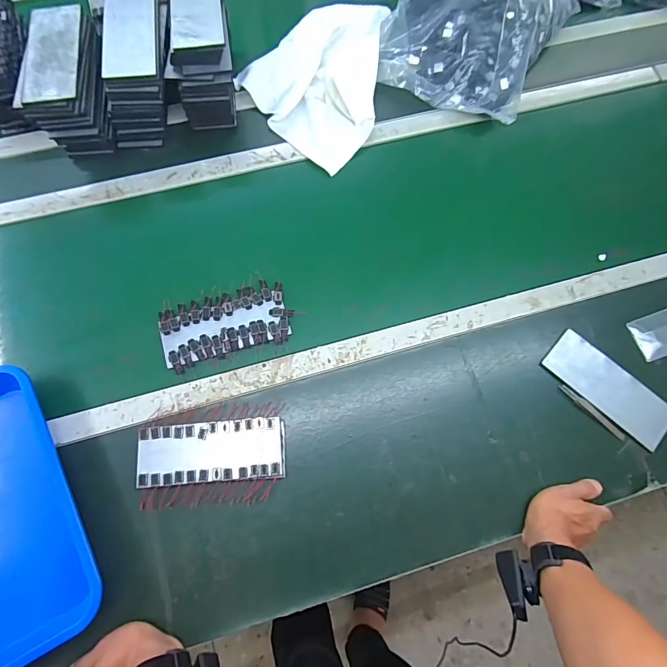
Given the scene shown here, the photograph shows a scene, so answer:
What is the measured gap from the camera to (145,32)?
2.007 ft

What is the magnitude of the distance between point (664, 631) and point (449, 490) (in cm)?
128.6

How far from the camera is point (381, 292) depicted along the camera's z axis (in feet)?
2.10

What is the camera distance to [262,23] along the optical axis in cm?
85.8

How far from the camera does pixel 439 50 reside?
742 millimetres

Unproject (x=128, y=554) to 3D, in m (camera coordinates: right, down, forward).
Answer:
(-0.280, 0.302, 0.521)

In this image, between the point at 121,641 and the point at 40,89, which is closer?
the point at 121,641

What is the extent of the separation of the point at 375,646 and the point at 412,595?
0.18m

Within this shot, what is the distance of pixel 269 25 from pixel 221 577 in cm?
106.7

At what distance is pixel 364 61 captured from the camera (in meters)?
0.74

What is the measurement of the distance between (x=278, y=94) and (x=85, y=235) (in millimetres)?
463

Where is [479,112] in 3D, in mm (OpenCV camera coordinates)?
(263, -402, 719)

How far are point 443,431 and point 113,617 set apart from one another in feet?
1.69

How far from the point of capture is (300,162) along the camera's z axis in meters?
0.71

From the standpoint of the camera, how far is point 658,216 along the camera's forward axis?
0.69 metres

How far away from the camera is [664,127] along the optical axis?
73.3 centimetres

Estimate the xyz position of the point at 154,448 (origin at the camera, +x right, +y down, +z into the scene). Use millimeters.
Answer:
(-252, 162, 537)

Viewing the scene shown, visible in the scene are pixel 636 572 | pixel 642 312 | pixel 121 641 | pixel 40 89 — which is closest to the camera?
pixel 121 641

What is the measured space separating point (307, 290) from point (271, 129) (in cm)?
32.7

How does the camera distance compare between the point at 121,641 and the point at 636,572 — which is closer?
the point at 121,641

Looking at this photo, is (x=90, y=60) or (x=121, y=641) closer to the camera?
(x=121, y=641)

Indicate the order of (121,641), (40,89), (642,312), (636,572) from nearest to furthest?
1. (121,641)
2. (40,89)
3. (642,312)
4. (636,572)

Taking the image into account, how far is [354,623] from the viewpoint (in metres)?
1.13
